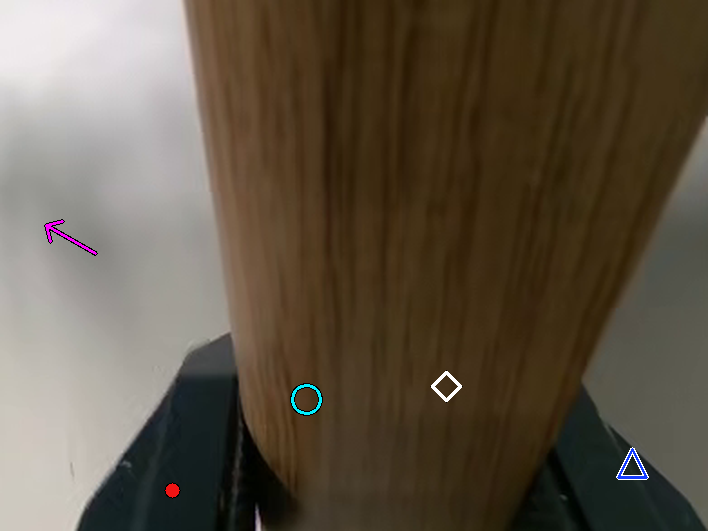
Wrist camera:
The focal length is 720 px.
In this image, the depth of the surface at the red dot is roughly 5.9 cm.
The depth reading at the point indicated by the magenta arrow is 24.8 cm.
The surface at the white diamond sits 5.7 cm from the camera.
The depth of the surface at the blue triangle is 6.6 cm.
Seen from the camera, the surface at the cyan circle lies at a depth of 5.8 cm.
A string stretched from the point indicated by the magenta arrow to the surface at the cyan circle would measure 21.9 cm.
